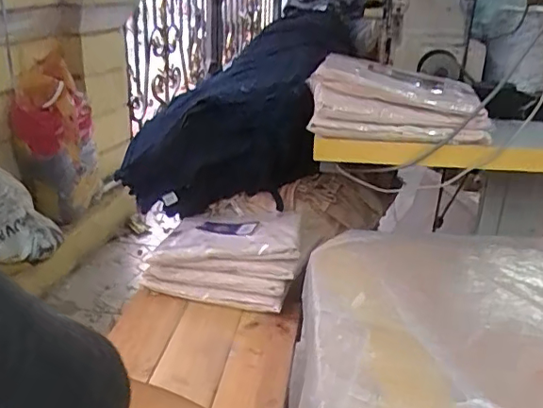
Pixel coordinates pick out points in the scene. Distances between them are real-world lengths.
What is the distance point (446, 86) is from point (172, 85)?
6.832ft

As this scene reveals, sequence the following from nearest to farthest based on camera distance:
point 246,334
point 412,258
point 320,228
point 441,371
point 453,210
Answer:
1. point 441,371
2. point 412,258
3. point 246,334
4. point 320,228
5. point 453,210

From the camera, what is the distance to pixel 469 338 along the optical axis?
0.55m

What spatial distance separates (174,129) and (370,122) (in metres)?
0.41

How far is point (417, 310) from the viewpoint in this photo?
59.5 centimetres

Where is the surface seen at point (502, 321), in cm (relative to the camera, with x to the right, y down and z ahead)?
(24.5, 12.4, 58.2)

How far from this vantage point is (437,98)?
0.82 metres

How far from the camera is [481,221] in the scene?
131.1 centimetres

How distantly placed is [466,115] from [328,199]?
1.250ft

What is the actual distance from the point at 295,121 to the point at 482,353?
514 millimetres

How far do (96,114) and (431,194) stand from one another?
1280 mm

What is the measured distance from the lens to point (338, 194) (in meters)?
1.09

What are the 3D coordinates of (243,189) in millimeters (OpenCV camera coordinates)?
(-56, -30, 1111)

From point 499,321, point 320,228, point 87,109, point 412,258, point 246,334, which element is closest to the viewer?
point 499,321

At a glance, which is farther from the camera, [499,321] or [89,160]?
[89,160]

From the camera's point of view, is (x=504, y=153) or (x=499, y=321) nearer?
(x=499, y=321)

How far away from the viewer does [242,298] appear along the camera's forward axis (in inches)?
36.39

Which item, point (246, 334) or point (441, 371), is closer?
point (441, 371)

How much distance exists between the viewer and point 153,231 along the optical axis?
2.07 meters

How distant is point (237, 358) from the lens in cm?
82.8

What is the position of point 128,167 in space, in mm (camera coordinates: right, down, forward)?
(-301, -76, 1152)

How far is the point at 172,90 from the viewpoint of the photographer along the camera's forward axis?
279.9cm

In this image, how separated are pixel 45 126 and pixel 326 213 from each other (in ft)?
3.37
